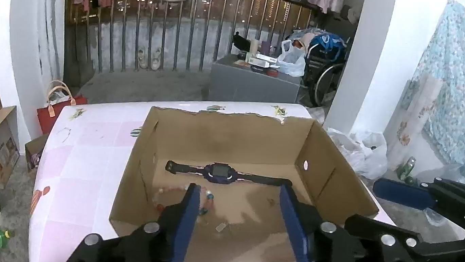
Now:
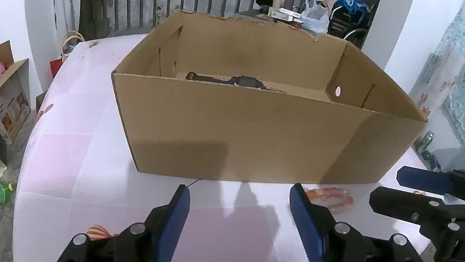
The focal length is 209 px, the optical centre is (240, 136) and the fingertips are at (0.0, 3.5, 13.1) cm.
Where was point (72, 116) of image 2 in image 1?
[68, 204]
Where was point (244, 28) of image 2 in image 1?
[216, 120]
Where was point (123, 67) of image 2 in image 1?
[117, 211]
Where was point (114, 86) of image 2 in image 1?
[112, 226]
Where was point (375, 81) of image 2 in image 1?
[336, 164]
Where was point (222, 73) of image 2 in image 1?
[198, 160]
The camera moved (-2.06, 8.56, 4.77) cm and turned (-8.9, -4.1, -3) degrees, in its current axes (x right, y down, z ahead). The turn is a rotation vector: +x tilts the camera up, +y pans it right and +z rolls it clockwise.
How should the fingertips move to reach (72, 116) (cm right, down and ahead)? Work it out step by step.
Same point in image 1: (68, 204)
Lens distortion: too large to triangulate
Depth ~ 22.9 cm
Right of the camera ~ -24.3 cm
Down from the camera ~ -2.9 cm
From the fingertips = (right, down, depth) - fingertips = (-24.3, -2.9, 22.9) - (0.0, 3.5, 13.1) = (-24.3, -6.4, 9.8) cm
Would closing now pinch that exact spot? no
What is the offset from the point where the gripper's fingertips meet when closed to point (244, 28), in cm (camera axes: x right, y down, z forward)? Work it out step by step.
Same point in image 1: (216, 120)
Lens distortion: too large to triangulate
Depth ~ 29.5 cm
Right of the camera ~ 0.7 cm
Down from the camera ~ -16.9 cm
From the fingertips = (right, down, depth) - fingertips = (0.7, -16.9, 29.5) - (0.0, 3.5, 13.1) = (0.7, -20.4, 16.4) cm
Would closing now pinch that exact spot? no
